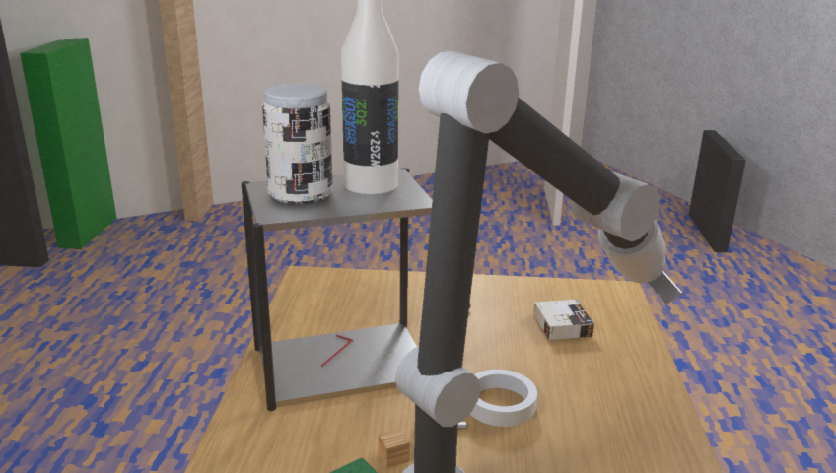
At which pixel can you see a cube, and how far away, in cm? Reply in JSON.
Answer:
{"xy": [393, 447], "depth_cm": 92.8}

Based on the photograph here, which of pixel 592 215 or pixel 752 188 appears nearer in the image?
pixel 592 215

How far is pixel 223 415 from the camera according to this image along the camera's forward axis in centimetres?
102.6

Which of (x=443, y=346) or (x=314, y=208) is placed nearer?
(x=443, y=346)

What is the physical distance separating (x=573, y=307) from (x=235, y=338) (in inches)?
62.54

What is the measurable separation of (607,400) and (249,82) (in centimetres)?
283.9

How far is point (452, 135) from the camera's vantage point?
0.69 meters

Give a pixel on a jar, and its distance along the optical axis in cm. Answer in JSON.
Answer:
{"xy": [298, 143], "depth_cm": 95.6}

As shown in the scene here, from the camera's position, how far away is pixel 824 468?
6.625 ft

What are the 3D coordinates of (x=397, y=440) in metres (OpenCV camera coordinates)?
(-0.025, 0.254, 0.937)

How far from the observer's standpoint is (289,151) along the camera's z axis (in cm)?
96.1

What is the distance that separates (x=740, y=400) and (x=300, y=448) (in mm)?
1756

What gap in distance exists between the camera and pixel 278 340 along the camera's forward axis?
3.944 ft

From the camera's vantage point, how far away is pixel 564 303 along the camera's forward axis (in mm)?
1277

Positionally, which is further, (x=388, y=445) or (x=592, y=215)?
(x=388, y=445)

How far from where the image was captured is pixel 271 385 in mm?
1020

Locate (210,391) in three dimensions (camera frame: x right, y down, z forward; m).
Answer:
(-0.629, 0.470, 2.287)

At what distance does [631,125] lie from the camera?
4.11 metres

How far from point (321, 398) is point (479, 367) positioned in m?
0.24
